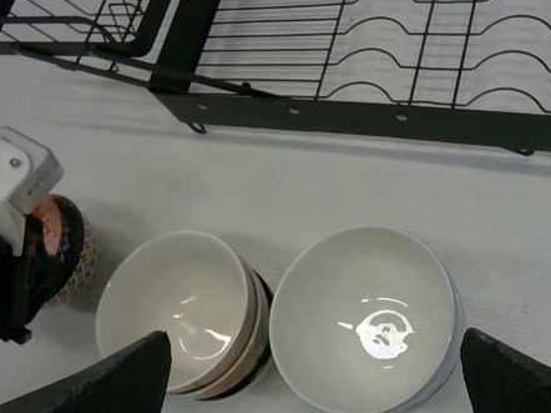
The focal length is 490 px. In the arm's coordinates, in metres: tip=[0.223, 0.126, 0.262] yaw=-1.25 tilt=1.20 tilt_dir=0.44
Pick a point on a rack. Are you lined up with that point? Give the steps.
Rack: pixel (410, 40)
Going straight down, the gripper lands at: (422, 389)
Gap right in the image ≈ 0.012 m, ignoring height (the point only appears left of the landing spot because of the viewpoint)
Gap up in the image ≈ 0.318 m
Image right, in the arm's axes = (cos(yaw), sin(yaw)) = (cos(-1.25), sin(-1.25)) = (0.315, -0.949)
Image up, in the arm's axes = (-sin(yaw), cos(yaw)) = (0.949, 0.315)
Move = gap right × image right + gap up × image up = 0.012 × (0.315, -0.949) + 0.318 × (0.949, 0.315) = (0.306, 0.089) m
Goal = tip + move = (0.223, 0.126) + (0.306, 0.089) = (0.529, 0.215) m
Length of the move = √(0.306² + 0.089²) = 0.319 m
Lined up (within 0.02 m)? 0.319 ≥ 0.02, so no
